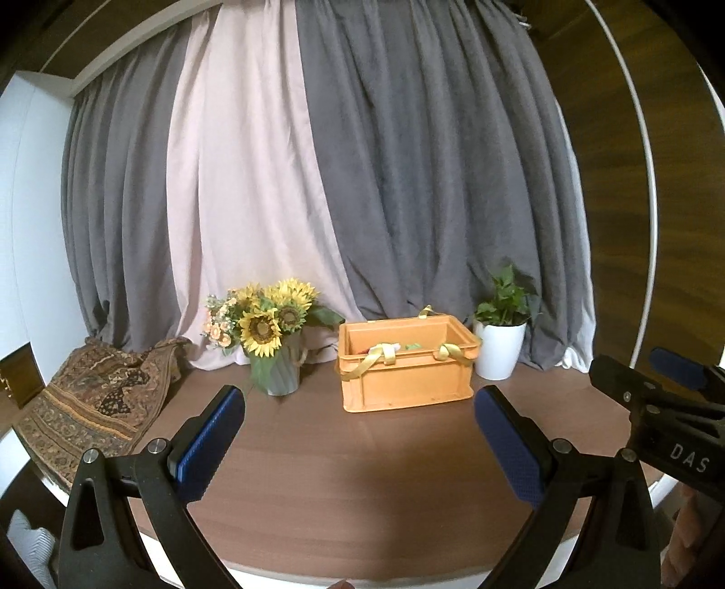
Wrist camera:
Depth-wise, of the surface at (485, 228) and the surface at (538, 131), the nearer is the surface at (538, 131).
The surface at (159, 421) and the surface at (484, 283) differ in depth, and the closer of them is the surface at (159, 421).
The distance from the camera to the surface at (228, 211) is 25.0 in.
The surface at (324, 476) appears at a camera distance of 15.9 in.
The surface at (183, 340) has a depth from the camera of 28.3 in.
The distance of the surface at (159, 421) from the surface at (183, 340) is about 10.9 in.
